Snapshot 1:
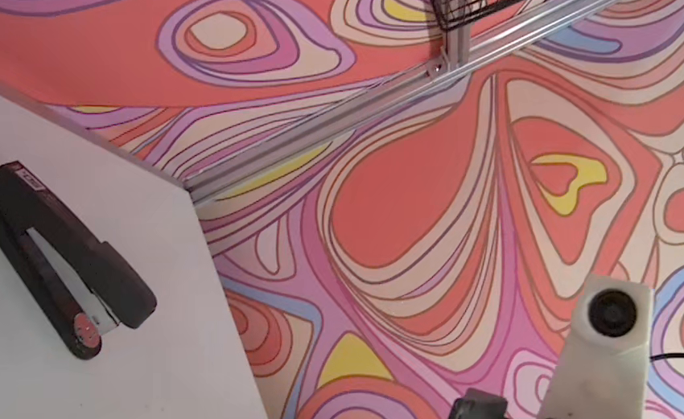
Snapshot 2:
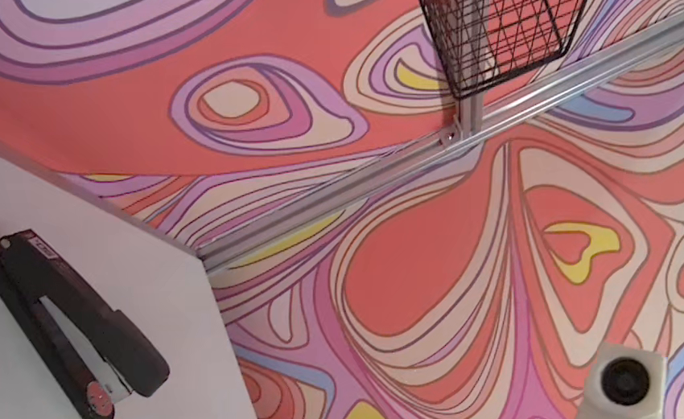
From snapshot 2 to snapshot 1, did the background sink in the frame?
no

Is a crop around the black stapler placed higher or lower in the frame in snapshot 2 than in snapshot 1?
lower

